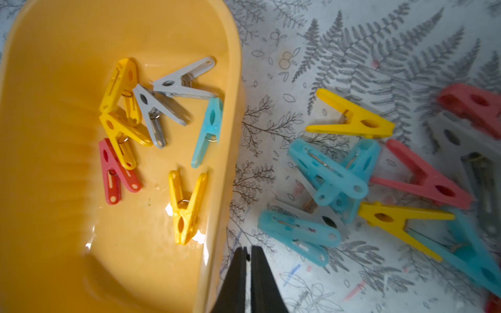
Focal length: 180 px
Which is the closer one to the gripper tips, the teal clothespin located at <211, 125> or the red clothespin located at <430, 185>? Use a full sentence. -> Relative to the fingertips, the closer of the teal clothespin located at <211, 125> and the red clothespin located at <430, 185> is the teal clothespin.
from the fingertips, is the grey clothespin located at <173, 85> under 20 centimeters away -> yes
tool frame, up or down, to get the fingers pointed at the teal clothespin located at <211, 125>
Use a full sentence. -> In the end effector's frame, the vertical direction toward the teal clothespin located at <211, 125> is up.
